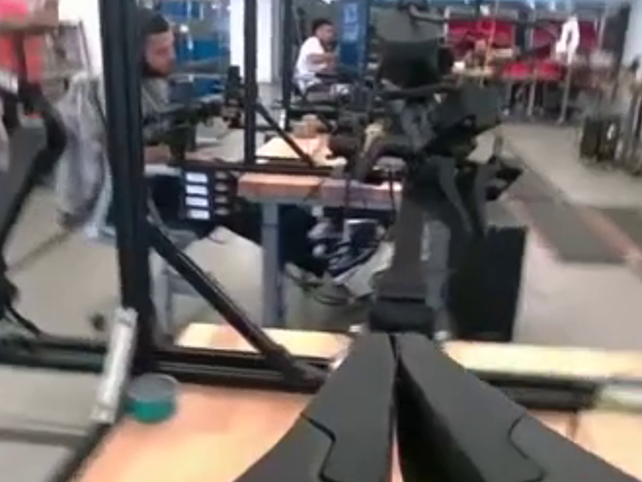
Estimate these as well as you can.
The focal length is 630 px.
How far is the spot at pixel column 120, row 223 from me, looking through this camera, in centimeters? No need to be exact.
83 cm
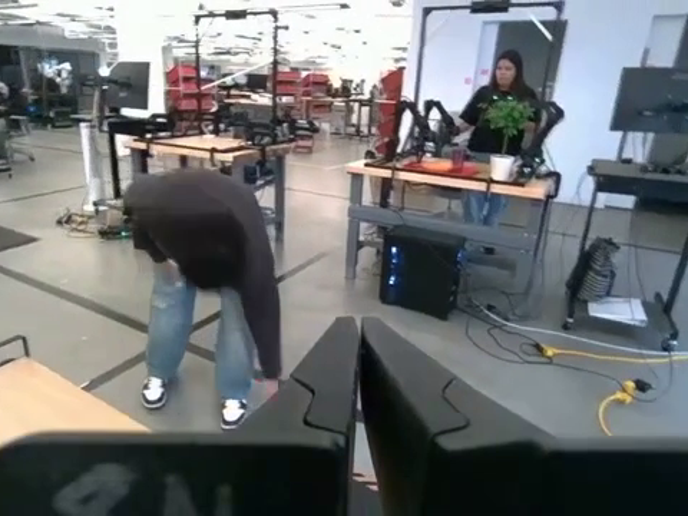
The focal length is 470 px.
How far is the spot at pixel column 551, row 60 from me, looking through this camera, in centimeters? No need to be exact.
358 cm
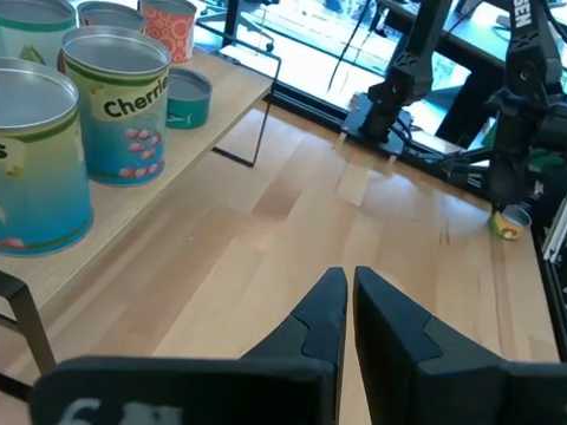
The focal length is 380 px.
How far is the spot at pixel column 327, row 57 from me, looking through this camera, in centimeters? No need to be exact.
289 cm
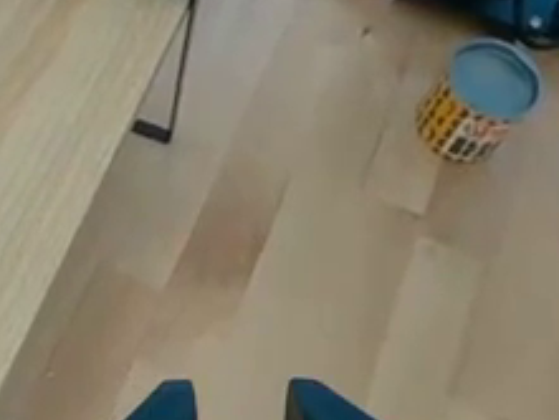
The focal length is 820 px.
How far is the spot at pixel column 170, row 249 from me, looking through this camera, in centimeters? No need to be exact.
53 cm
